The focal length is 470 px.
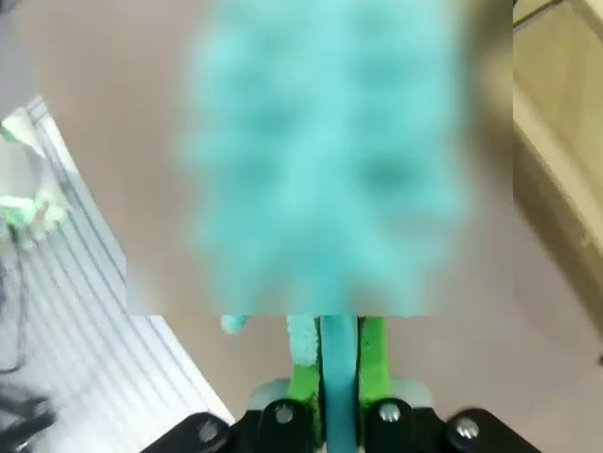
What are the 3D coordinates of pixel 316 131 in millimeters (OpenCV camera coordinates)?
(3, -21, 100)

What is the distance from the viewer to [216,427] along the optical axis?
9.8 cm

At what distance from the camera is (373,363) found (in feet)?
0.38

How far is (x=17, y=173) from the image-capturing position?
0.70m

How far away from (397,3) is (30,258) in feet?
2.76

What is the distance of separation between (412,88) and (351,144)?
0.02m

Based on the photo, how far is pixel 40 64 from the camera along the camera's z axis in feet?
2.06

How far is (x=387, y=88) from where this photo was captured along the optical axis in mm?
96

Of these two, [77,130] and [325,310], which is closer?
[325,310]

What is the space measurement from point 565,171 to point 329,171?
0.38 m

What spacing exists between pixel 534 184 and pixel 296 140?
1.762ft

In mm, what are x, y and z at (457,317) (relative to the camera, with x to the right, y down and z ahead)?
(190, 112, 540)

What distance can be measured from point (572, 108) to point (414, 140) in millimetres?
394

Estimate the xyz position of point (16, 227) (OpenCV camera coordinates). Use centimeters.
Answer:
(-51.2, 0.1, 72.3)

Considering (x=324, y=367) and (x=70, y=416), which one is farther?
(x=70, y=416)

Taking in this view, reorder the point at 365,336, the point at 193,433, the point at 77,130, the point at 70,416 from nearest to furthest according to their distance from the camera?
1. the point at 193,433
2. the point at 365,336
3. the point at 77,130
4. the point at 70,416

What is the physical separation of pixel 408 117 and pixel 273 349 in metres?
0.50

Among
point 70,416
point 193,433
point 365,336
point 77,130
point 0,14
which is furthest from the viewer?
point 0,14

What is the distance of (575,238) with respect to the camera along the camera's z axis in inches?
21.00

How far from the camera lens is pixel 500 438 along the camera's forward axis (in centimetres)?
8.7

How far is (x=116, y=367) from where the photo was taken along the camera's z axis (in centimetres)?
72.0

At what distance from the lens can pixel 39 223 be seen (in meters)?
0.74

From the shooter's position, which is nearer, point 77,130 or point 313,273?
point 313,273
